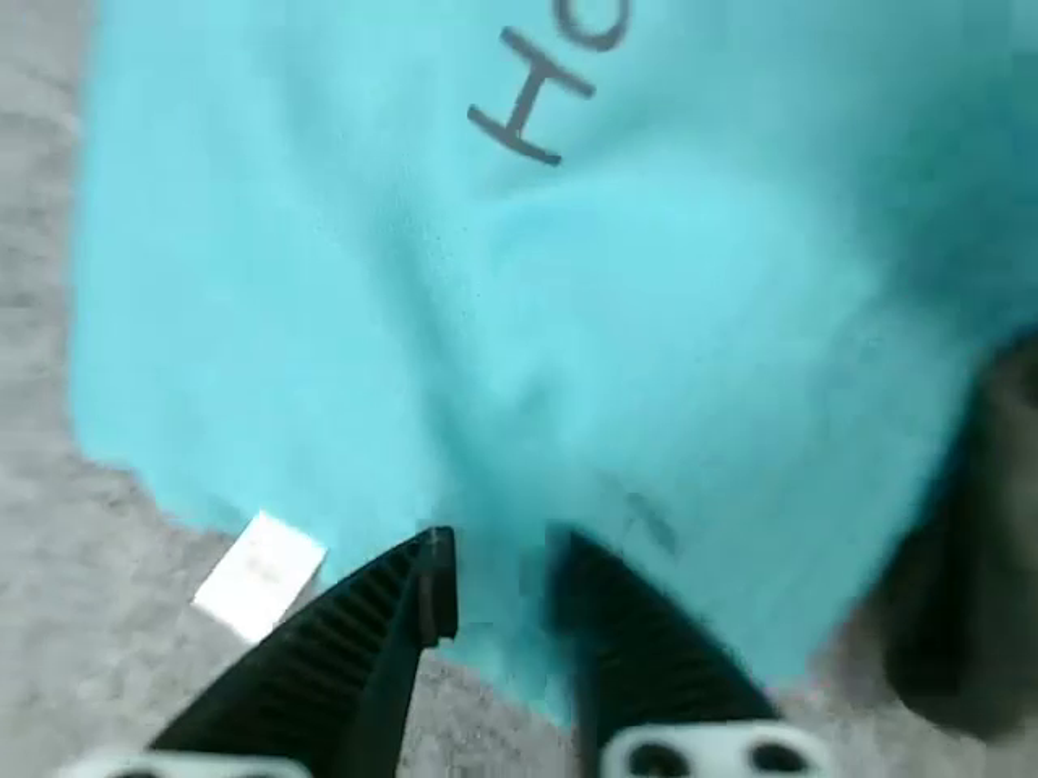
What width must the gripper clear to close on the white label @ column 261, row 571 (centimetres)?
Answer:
Approx. 1.7 cm
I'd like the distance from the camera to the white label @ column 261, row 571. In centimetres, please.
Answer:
Approx. 14.9 cm
